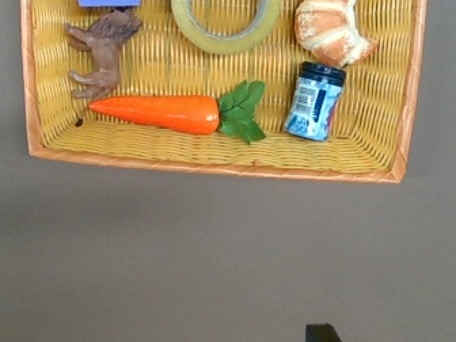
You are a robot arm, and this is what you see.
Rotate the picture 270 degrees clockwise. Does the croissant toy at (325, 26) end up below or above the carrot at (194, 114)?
above
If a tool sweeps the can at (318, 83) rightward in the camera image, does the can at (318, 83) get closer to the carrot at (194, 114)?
no
